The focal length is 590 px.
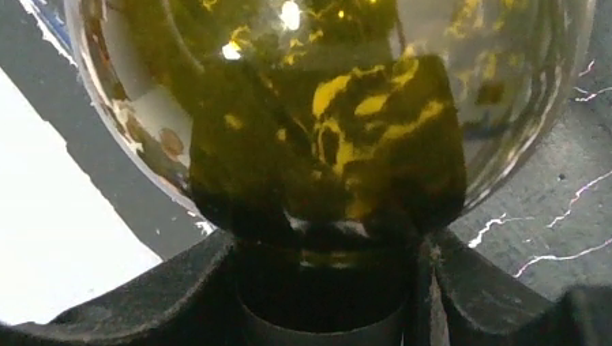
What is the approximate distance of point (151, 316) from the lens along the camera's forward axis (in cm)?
7.5

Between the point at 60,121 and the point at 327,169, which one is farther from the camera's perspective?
the point at 60,121

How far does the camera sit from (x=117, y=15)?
71mm

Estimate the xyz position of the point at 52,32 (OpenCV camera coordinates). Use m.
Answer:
(-0.121, -0.068, 0.294)

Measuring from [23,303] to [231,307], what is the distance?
1.270 feet

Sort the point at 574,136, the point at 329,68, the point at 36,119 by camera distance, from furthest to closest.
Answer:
the point at 36,119
the point at 574,136
the point at 329,68

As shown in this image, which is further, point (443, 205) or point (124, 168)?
point (124, 168)

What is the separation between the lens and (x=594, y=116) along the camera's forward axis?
18.1cm

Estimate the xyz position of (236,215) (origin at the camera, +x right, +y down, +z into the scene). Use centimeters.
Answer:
(-0.9, 0.6, 8.1)

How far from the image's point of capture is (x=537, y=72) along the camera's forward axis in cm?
7.0

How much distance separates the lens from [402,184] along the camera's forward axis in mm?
70

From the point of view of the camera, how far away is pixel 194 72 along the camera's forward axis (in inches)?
2.68

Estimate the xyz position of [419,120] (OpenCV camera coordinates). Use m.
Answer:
(0.013, -0.006, 0.065)

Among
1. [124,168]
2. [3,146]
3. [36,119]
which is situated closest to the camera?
[124,168]

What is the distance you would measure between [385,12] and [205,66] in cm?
2.1

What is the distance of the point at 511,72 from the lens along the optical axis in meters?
0.067

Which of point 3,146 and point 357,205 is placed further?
point 3,146

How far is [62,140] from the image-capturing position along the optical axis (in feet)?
1.080

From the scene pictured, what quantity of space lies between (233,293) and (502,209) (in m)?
0.137

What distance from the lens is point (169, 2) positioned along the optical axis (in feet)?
0.215

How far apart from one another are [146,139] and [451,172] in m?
0.039

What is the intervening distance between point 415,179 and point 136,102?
3.6 cm
